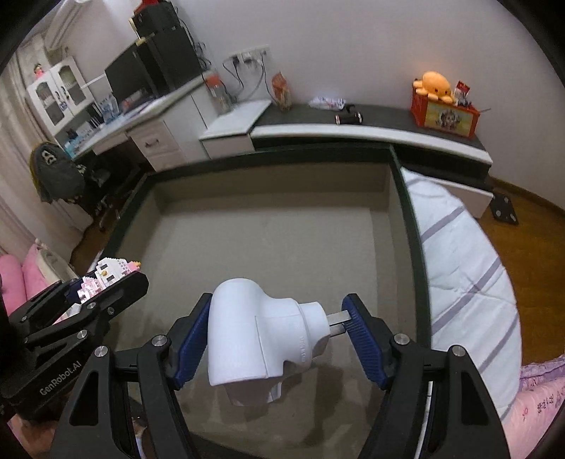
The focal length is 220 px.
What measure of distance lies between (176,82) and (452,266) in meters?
1.275

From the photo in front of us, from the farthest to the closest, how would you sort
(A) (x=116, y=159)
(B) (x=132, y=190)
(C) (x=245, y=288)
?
(B) (x=132, y=190), (A) (x=116, y=159), (C) (x=245, y=288)

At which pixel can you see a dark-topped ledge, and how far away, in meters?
[388,119], 0.808 meters

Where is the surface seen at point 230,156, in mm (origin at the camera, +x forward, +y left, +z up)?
(202, 48, 86)

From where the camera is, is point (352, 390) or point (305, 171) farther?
point (305, 171)

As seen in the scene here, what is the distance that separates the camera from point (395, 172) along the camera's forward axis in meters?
0.148

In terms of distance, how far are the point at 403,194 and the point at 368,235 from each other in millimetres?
54

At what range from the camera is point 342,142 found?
2.719 feet

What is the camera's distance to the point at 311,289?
166mm

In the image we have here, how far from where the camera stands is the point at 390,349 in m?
0.068

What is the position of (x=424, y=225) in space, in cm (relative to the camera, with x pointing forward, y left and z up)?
(16.4, -13.1, 1.5)

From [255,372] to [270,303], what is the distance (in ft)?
0.109

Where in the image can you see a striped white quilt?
[465, 268]

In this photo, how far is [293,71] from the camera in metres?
0.893

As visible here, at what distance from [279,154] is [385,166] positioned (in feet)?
0.323

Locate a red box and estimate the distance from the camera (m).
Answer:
(445, 113), 0.623 m

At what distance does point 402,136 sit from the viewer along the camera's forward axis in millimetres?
723

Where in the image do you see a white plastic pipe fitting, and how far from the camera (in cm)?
[261, 339], 7.3 cm

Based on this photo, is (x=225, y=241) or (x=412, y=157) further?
(x=412, y=157)

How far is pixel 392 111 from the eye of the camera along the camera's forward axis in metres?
0.853

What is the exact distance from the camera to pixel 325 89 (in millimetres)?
949
